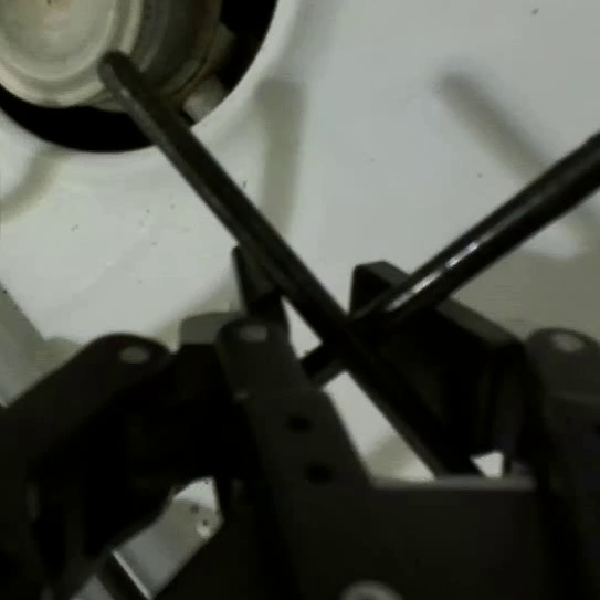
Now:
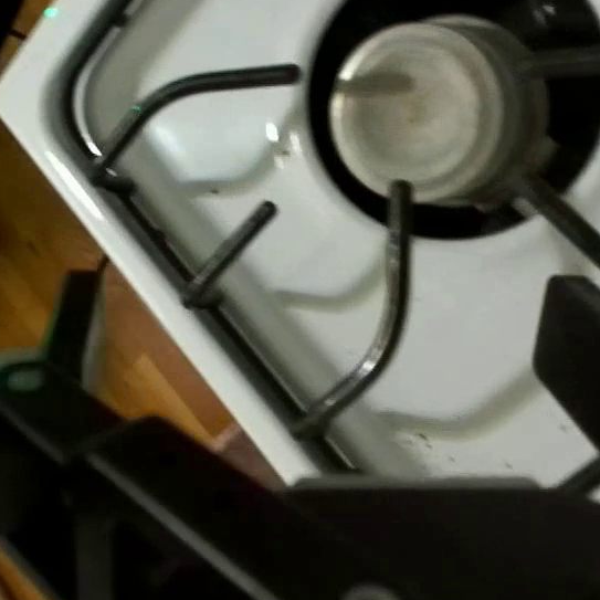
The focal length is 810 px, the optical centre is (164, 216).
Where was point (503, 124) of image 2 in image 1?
[148, 3]
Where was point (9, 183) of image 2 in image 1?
out of view
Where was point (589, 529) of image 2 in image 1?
on the gripper
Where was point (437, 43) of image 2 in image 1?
out of view
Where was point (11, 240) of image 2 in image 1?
out of view
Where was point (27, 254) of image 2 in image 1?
out of view
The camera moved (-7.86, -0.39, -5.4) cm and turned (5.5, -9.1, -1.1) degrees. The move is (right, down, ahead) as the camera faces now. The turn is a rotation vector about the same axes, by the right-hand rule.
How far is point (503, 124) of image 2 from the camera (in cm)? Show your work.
Same point in image 1: (148, 3)
Lens distortion: small
Corrected for the turn = (148, 3) rotated by (-5.5, 9.1, 1.1) degrees = (280, 84)
Disparity in x = 280 - 503 = -223 px
Pixels from centre = 280 - 164 = 116 px
Depth = (focal length * move right - pixels from centre * move ahead) / disparity = (810 * (-7.86) - 116 * (-5.4)) / (-223) = (-6366.6 - (-626.4)) / (-223) = -5740.2 / (-223) = 25.7 cm
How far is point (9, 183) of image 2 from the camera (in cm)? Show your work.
Same point in image 1: out of view, so can't triangulate
Depth by eye ≈ 164.6 cm
